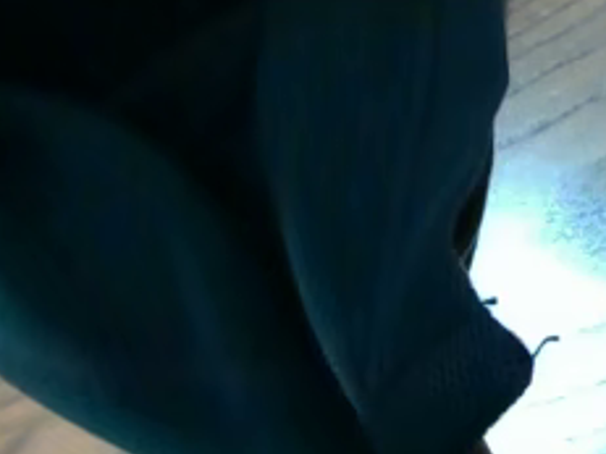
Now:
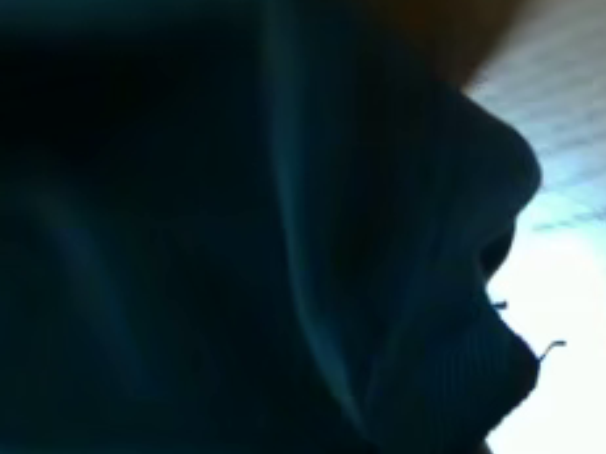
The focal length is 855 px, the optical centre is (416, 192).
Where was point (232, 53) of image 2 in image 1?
[159, 50]
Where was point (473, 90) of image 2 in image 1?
hidden
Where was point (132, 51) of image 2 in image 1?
[74, 61]
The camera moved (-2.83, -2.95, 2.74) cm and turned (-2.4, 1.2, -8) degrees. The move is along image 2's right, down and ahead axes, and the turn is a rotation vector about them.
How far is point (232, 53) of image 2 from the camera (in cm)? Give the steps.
Same point in image 1: (159, 50)
Lens distortion: small
Corrected for the turn = (159, 50) rotated by (2.4, -1.2, 8) degrees = (162, -24)
Parallax in y = -24 - 53 = -77 px
Pixels from centre = -24 - 192 = -216 px
Depth = (focal length * move down - pixels from centre * move ahead) / parallax = (855 * (-2.95) - (-216) * 2.74) / (-77) = (-2522.25 - (-591.84)) / (-77) = -1930.41 / (-77) = 25.1 cm
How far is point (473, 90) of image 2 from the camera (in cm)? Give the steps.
Same point in image 1: hidden, so can't triangulate
Depth: about 24.1 cm
